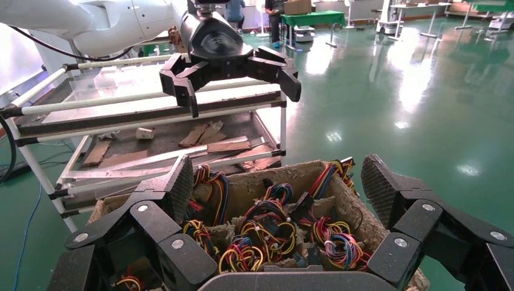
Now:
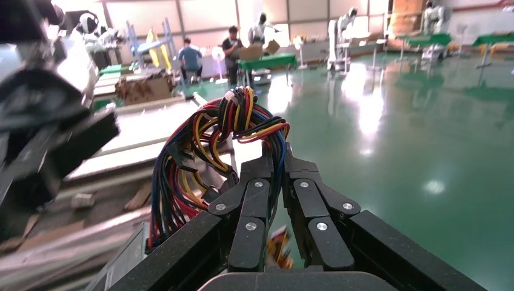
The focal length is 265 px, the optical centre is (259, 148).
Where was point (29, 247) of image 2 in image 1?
[107, 164]
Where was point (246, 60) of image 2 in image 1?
[291, 16]
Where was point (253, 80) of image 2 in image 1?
[295, 36]
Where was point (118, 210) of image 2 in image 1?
[174, 145]
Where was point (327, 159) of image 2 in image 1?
[363, 125]
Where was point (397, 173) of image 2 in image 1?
[433, 147]
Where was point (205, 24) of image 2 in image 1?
out of view
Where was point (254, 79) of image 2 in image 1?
[297, 35]
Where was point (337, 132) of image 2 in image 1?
[377, 100]
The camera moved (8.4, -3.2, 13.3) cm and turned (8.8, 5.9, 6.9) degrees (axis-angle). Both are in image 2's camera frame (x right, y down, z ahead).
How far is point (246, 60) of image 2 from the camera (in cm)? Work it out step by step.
Match in image 1: (291, 16)
Lens distortion: small
Without the rotation = (291, 16) rotated by (-8.8, -5.9, -6.9) degrees = (250, 63)
Disparity in x = 250 - 246 = 4 px, too small to triangulate
Depth by eye ~ 584.2 cm
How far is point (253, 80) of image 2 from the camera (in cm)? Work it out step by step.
Match in image 1: (295, 36)
Lens distortion: small
Without the rotation = (295, 36) rotated by (-8.8, -5.9, -6.9) degrees = (256, 80)
Disparity in x = 256 - 253 = 3 px, too small to triangulate
Depth by eye ~ 660.4 cm
